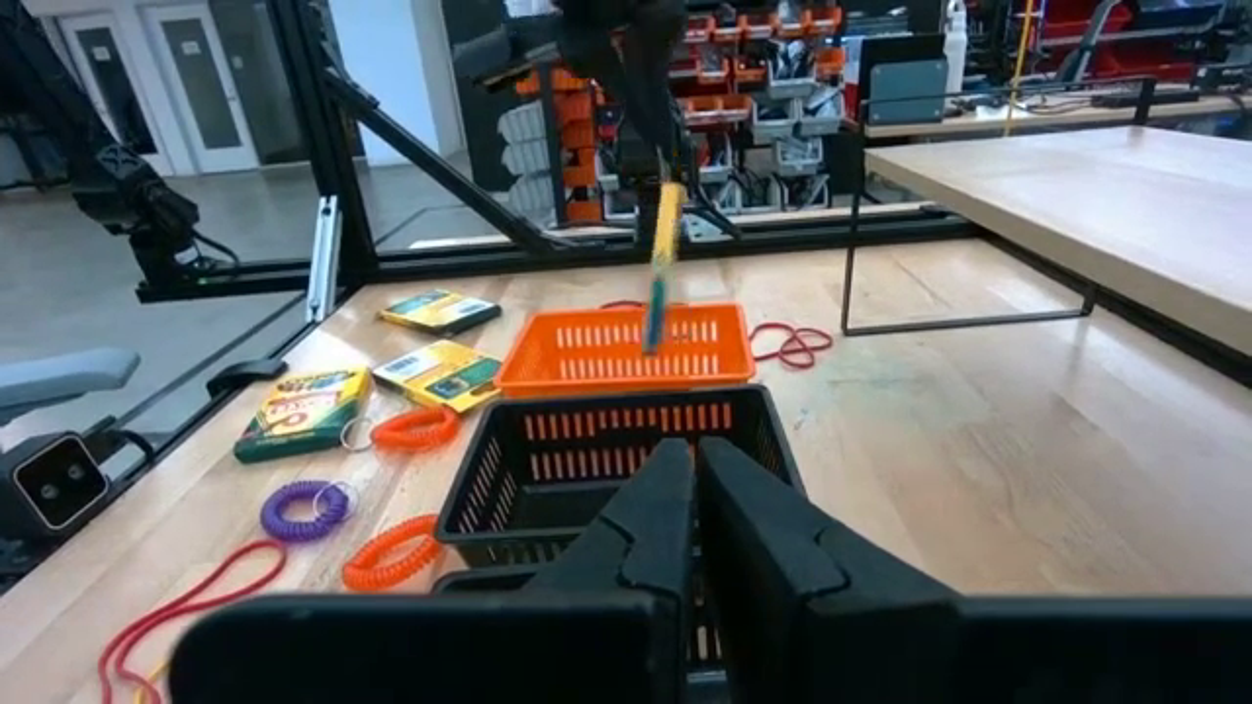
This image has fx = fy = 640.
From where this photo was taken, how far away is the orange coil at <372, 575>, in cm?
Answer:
roughly 31 centimeters
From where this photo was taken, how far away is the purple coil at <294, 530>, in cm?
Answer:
roughly 35 centimeters
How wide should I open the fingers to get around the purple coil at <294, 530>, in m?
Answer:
roughly 0.05 meters
